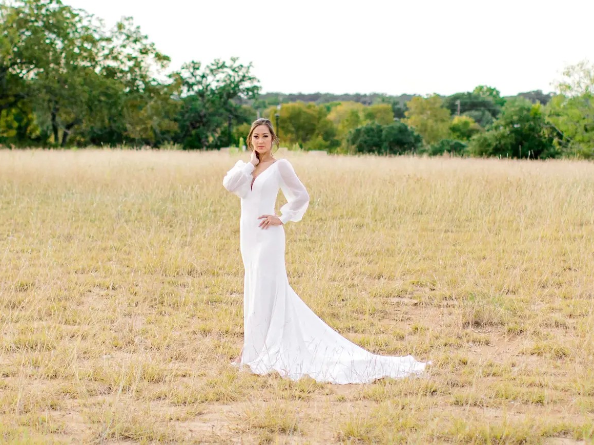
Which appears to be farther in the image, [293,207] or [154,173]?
[154,173]

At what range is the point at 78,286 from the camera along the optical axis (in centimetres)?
766

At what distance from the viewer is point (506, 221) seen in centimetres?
1189

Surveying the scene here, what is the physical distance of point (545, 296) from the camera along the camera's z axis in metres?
7.48

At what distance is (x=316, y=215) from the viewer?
12.7 metres

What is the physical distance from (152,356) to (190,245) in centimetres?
463

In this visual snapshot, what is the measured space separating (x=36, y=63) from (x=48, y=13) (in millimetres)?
2384

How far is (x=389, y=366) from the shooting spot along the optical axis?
5137mm

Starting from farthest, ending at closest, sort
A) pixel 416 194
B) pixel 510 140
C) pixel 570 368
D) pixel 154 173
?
pixel 510 140 > pixel 154 173 > pixel 416 194 > pixel 570 368

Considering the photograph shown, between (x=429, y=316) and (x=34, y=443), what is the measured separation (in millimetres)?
3724

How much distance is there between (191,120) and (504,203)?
39447 millimetres

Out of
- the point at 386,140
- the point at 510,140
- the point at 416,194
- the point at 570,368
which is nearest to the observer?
the point at 570,368

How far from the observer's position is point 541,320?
6500mm

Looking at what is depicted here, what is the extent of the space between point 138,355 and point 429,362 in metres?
1.80

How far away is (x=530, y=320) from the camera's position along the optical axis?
6.51 metres

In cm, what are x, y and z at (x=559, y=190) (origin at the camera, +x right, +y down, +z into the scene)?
(432, -53, 1437)

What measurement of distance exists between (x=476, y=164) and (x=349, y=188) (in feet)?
17.2

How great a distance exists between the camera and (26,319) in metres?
6.44

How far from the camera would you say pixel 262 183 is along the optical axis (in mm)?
5165

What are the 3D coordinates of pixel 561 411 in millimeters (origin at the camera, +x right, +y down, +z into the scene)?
(1343, 961, 4429)

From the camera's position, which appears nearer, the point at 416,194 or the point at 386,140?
the point at 416,194

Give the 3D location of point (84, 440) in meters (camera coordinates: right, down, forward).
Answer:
(-0.96, 0.99, 3.97)

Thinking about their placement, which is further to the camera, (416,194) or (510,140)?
(510,140)
